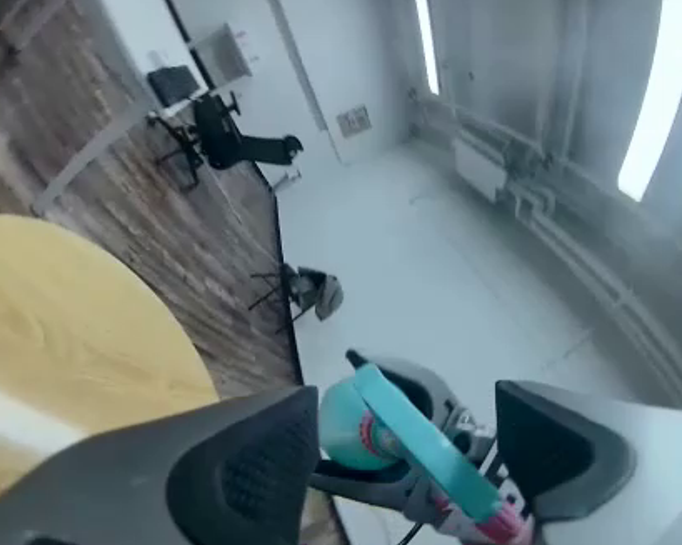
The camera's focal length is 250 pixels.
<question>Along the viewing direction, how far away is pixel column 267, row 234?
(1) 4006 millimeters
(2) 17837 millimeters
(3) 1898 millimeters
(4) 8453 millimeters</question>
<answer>(1) 4006 millimeters</answer>
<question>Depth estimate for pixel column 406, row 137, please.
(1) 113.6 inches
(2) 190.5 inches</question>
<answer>(2) 190.5 inches</answer>
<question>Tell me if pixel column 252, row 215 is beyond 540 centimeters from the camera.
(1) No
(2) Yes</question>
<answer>(1) No</answer>
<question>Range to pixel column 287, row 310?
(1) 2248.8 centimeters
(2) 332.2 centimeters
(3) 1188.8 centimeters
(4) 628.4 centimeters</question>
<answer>(2) 332.2 centimeters</answer>
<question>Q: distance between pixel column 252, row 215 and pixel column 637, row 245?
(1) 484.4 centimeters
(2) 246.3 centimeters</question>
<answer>(1) 484.4 centimeters</answer>
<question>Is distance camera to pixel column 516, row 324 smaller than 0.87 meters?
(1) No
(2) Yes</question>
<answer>(1) No</answer>
